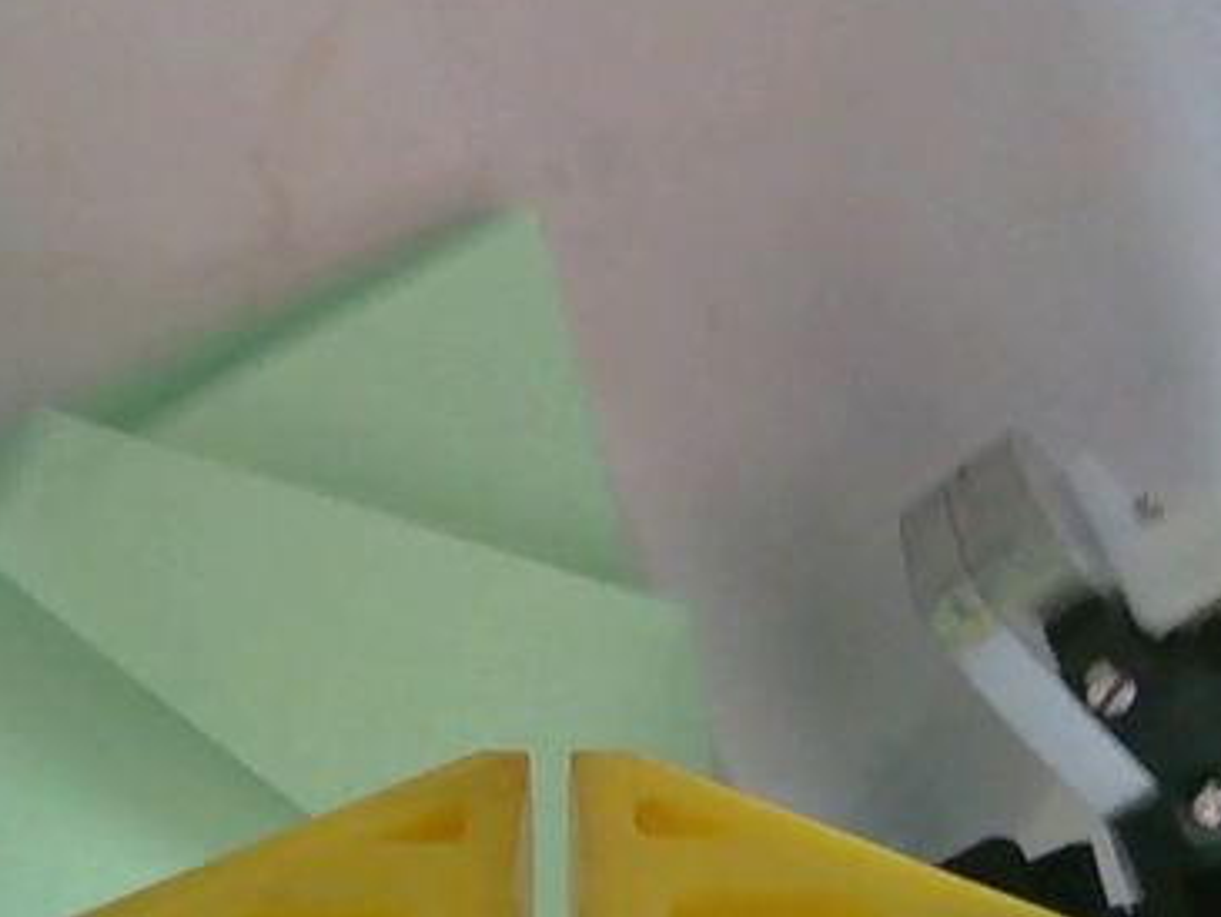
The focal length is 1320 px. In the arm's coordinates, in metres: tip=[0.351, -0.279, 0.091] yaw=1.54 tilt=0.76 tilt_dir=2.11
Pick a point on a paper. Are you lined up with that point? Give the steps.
Paper: pixel (326, 600)
Spot straight below the gripper: (140, 603)
Error right in the picture ≈ 0.024 m
Error up in the picture ≈ -0.004 m
Picture right, in the arm's axes = (cos(yaw), sin(yaw)) = (cos(1.54), sin(1.54)) = (0.031, 1.000)
Picture up, in the arm's axes = (-sin(yaw), cos(yaw)) = (-1.000, 0.031)
Move = error right × picture right + error up × picture up = 0.024 × (0.031, 1.000) + (-0.004) × (-1.000, 0.031) = (0.005, 0.024) m
Target = tip + move = (0.351, -0.279) + (0.005, 0.024) = (0.356, -0.255) m
Distance to move = √(0.005² + 0.024²) = 0.025 m
Lined up (within 0.02 m)? 0.025 ≥ 0.02, so no
